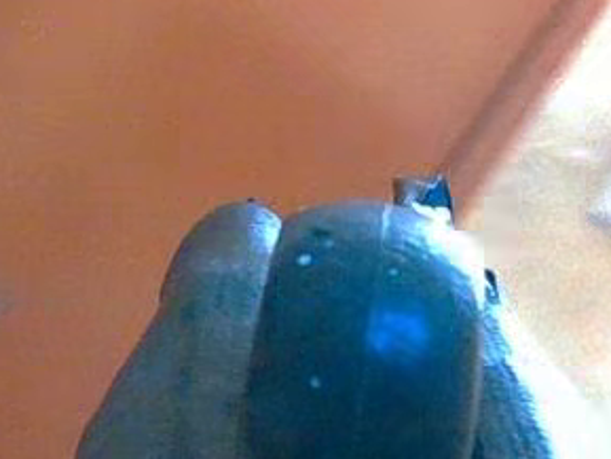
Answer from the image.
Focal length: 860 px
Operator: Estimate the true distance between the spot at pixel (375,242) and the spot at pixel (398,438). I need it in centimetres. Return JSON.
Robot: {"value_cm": 1.4}
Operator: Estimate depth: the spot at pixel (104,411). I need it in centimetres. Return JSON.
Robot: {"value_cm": 7.2}
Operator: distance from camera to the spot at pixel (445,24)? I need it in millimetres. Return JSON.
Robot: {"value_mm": 860}
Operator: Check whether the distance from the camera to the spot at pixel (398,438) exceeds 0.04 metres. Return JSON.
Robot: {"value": true}
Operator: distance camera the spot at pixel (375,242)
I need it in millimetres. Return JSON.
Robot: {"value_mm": 65}
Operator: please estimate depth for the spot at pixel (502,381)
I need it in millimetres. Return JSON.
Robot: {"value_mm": 67}
